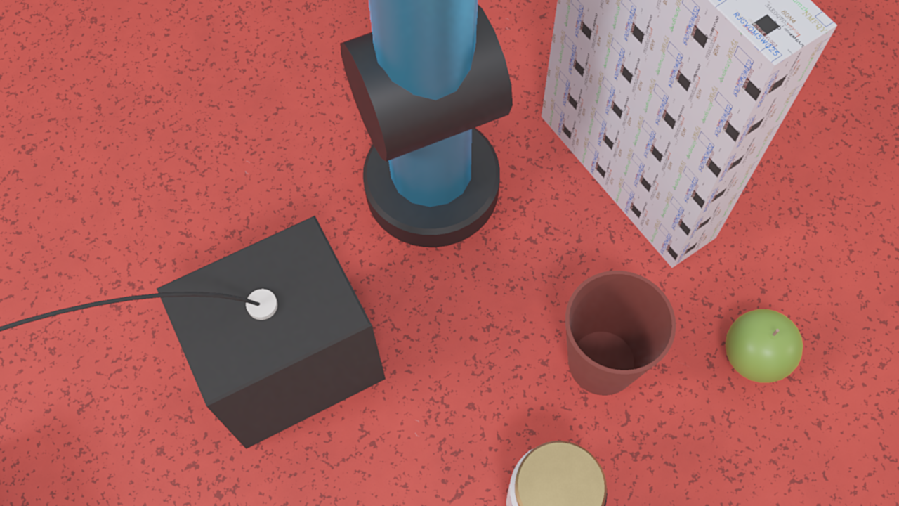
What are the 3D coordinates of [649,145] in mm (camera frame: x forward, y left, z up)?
(763, -161, 86)

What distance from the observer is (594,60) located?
76.3 cm

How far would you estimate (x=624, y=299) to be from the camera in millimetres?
771

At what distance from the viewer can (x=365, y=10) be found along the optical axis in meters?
0.97

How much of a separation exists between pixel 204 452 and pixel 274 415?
8.4cm

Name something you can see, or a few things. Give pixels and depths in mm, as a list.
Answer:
- cup [617, 330]: 816 mm

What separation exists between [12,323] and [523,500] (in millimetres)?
359

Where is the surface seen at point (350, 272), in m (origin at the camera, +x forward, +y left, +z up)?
(0.855, 0.089, -0.017)

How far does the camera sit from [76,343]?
83.0 cm

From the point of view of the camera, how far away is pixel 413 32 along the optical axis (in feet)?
2.00

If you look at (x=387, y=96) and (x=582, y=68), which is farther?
(x=582, y=68)

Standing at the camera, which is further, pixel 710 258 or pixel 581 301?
pixel 710 258

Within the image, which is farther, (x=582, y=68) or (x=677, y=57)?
(x=582, y=68)

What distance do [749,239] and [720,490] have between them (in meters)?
0.23

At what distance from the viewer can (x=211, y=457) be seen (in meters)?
0.79

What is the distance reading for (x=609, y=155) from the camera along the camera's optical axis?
836 millimetres

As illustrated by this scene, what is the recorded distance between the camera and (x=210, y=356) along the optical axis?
26.70 inches

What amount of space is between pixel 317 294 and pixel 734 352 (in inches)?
13.59
